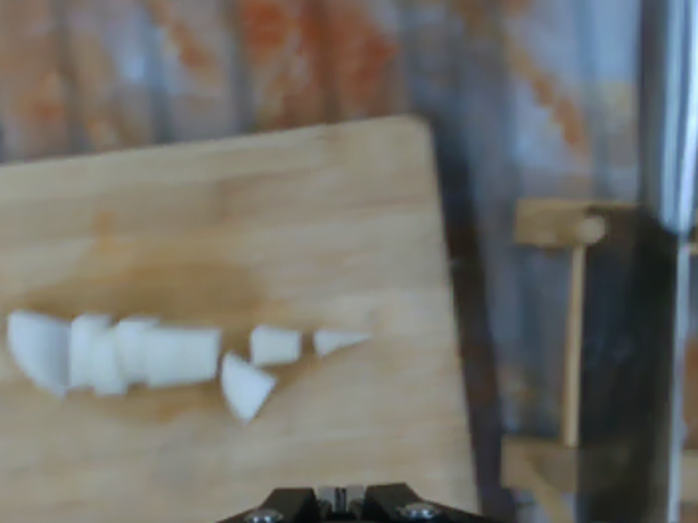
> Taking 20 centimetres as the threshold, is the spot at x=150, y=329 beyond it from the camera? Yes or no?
Yes
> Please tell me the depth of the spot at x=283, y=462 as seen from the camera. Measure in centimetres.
41.5 centimetres
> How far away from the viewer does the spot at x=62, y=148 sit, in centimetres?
42.9 centimetres
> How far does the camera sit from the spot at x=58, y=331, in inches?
16.1 inches
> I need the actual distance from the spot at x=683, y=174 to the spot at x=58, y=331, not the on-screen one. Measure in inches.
10.8 inches
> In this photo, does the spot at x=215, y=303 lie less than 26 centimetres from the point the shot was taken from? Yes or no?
No
